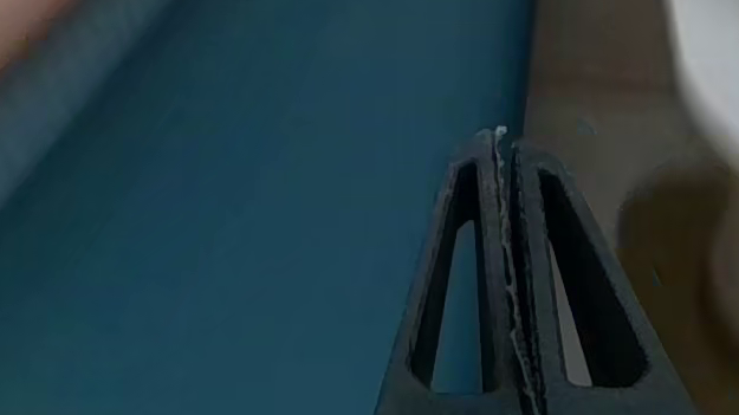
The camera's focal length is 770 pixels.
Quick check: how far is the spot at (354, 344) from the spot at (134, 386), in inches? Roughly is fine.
7 in.

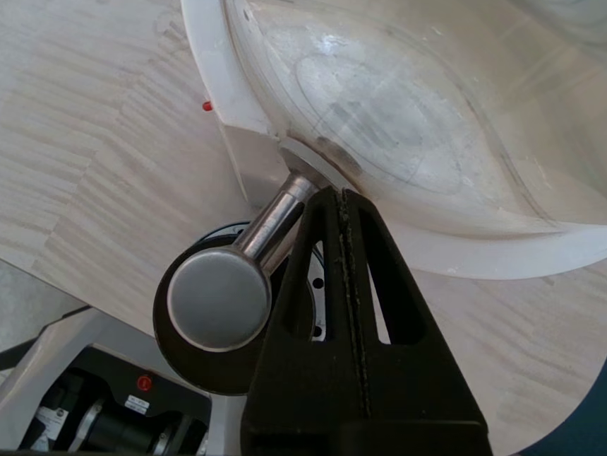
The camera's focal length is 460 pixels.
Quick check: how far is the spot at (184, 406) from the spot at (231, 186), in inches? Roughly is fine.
26 in.

